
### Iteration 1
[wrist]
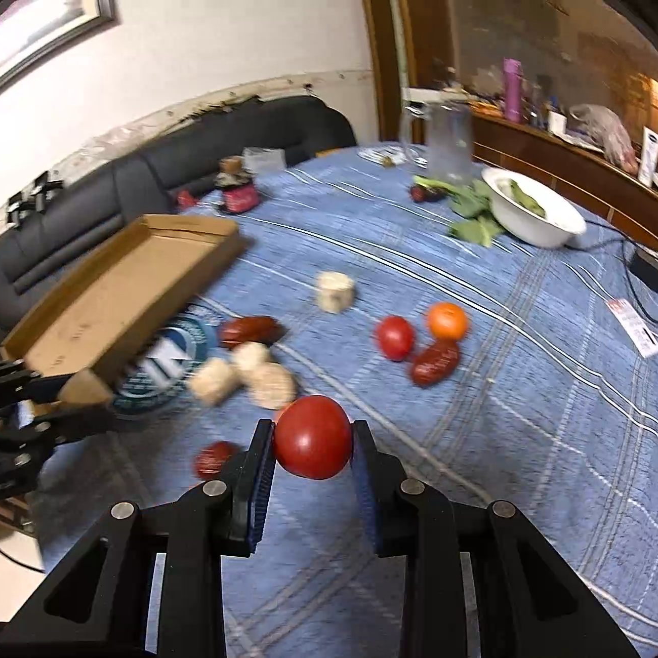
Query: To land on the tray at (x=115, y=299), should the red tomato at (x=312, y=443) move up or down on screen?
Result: Up.
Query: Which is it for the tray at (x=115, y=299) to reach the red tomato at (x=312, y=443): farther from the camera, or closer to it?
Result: Closer.
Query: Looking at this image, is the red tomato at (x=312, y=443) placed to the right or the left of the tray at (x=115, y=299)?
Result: Right.

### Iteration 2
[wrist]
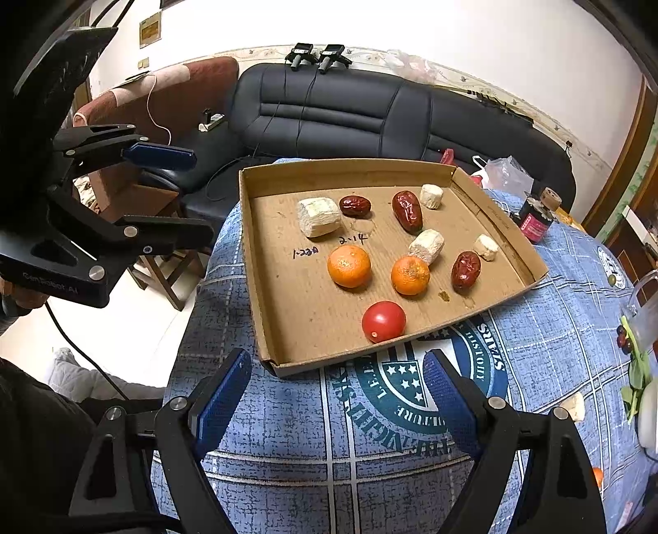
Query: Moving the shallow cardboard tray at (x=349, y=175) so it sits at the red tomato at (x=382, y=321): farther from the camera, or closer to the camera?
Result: Closer.
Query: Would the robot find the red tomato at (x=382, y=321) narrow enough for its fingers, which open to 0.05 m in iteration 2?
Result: Yep.
